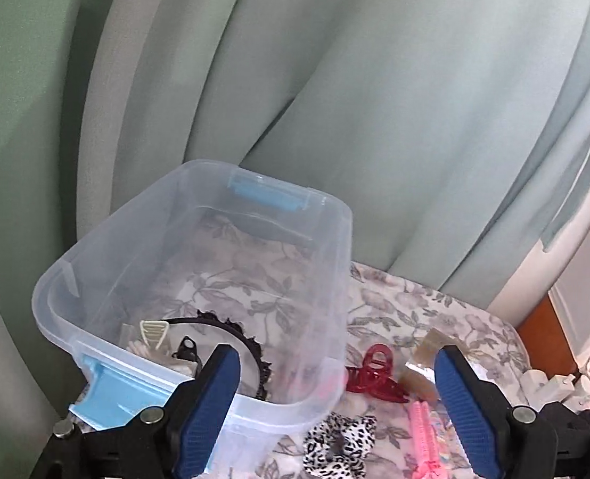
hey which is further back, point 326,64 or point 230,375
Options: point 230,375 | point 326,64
point 326,64
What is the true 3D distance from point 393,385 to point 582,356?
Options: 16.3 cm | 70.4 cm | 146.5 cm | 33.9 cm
33.9 cm
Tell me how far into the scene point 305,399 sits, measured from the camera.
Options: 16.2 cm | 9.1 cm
16.2 cm
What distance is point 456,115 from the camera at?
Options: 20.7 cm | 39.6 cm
39.6 cm
